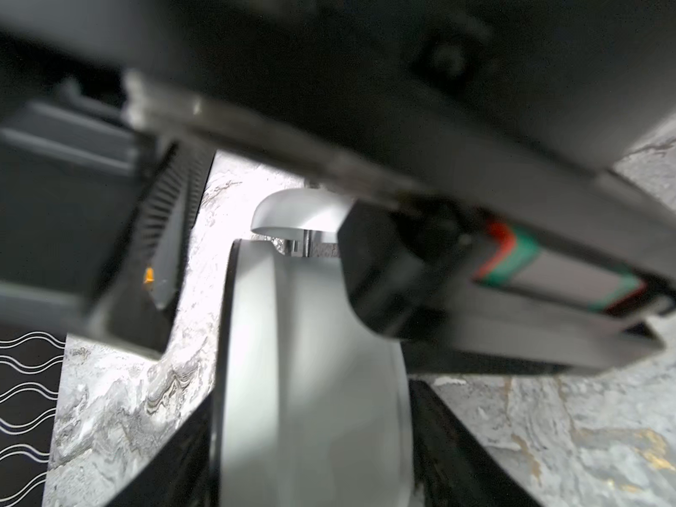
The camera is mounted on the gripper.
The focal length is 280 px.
i need the depth for the spot at (x=631, y=390)
Answer in m.
=> 0.110 meters
is the spot at (x=112, y=418) more distant from the lens than the spot at (x=576, y=493)
(Y/N)
=> Y
Estimate the extra distance from the camera to the spot at (x=12, y=416) compared with the spot at (x=527, y=412). Answer in m.
=> 0.267 meters
does the camera sit more than 0.6 meters from the spot at (x=202, y=231)
(Y/N)
=> N
distance from camera to the spot at (x=191, y=366), in m?
=> 0.250 meters
What's the distance between the spot at (x=527, y=412) and the spot at (x=202, y=231), in m?
=> 0.297 meters
